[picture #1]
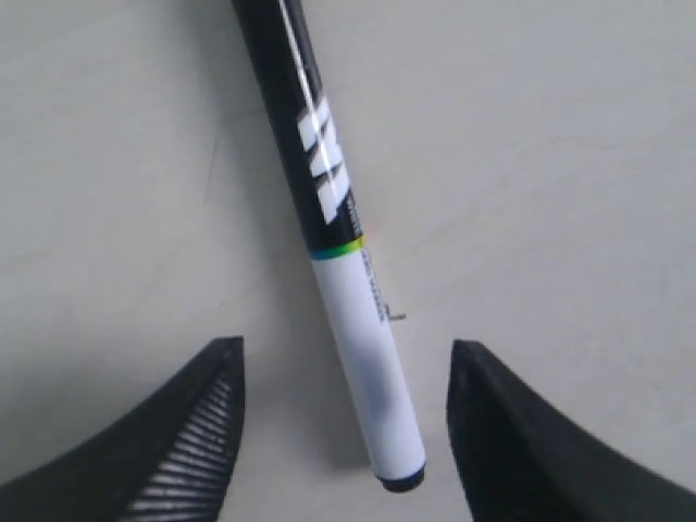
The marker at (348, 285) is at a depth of 5.2 in.
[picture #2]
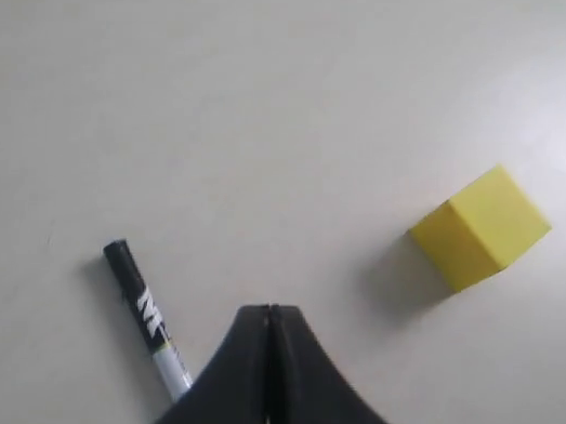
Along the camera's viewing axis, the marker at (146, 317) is 13.7 in out.
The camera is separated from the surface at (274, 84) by 18.4 in.
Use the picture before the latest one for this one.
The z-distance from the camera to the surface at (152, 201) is 5.7 in.
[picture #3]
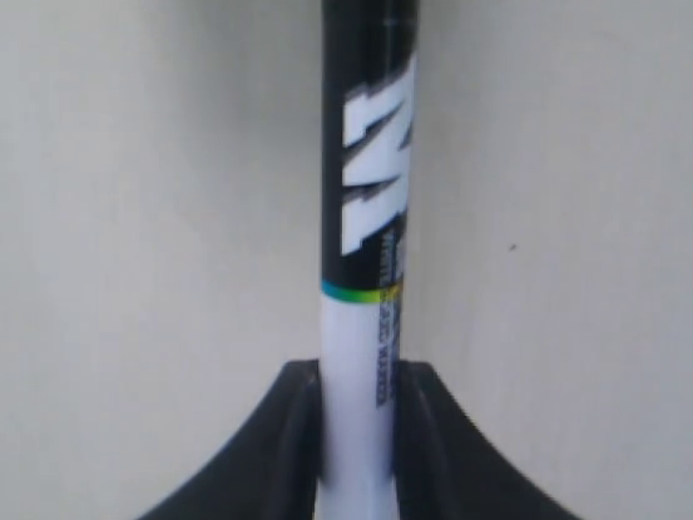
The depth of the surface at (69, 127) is 6.1 in.
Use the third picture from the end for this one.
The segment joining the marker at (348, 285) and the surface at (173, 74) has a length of 2.7 in.
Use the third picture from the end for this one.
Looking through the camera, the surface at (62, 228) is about 5.8 in away.
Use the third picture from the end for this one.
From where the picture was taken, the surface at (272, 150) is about 5.5 in away.
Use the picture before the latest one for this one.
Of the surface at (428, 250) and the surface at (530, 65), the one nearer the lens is the surface at (428, 250).
